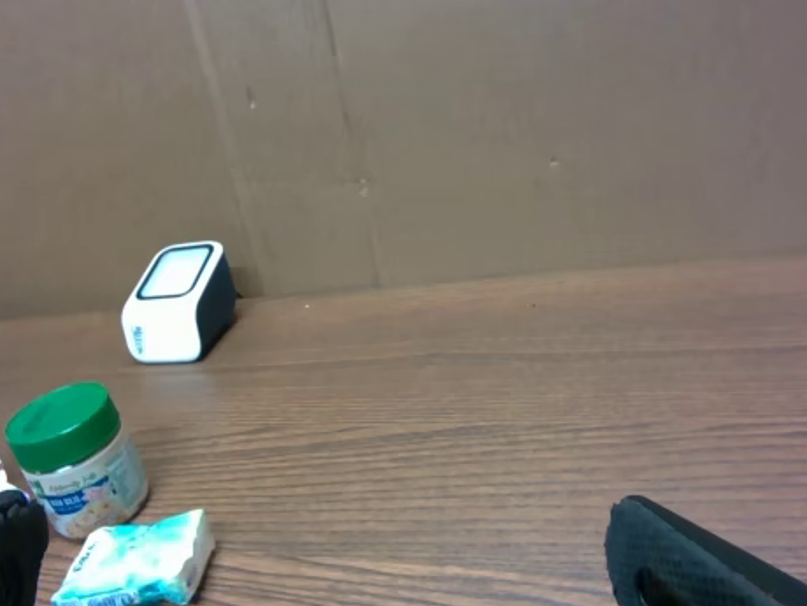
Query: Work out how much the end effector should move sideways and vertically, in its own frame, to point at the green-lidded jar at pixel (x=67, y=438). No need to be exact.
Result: Left 0.16 m / down 0.14 m
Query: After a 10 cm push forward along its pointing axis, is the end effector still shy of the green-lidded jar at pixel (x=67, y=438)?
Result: Yes
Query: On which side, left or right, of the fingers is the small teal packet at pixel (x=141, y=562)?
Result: Left
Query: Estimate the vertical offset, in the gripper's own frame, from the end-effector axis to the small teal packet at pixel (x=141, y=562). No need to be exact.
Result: Down 0.18 m
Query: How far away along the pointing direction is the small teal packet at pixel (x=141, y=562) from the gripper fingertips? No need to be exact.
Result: 0.15 m
